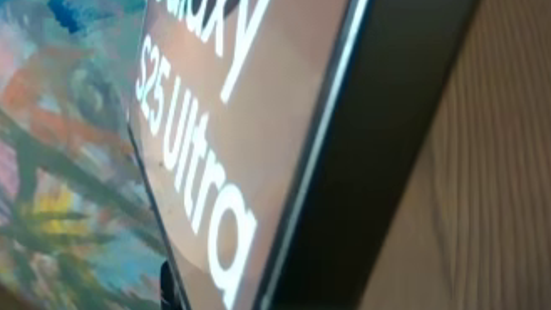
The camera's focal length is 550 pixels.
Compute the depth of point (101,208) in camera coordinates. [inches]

43.7 in, roughly.

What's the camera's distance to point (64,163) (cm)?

Roughly 103.5 cm from the viewpoint.

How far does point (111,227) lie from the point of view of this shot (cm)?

The camera is 114.9 cm from point (111,227).

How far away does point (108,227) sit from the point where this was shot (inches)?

Somewhere near 45.4 in.

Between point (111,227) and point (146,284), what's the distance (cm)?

It comes to 19.9 cm.

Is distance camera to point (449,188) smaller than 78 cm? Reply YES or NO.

YES.

